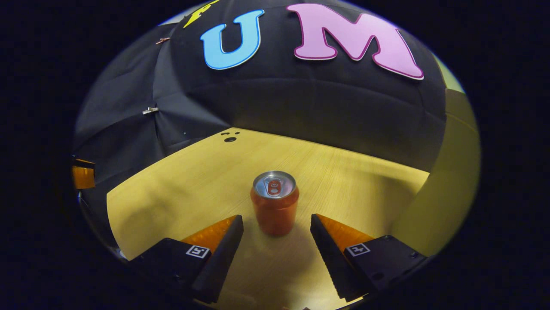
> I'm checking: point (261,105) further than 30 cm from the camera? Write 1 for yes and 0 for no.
1
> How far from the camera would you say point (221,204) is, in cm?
27.2 cm or so.
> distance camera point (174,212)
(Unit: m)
Roughly 0.233 m from the viewpoint.
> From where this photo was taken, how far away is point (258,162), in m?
Roughly 0.422 m from the viewpoint.
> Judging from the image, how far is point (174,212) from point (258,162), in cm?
roughly 29.1 cm
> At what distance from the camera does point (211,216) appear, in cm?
Roughly 23.9 cm.
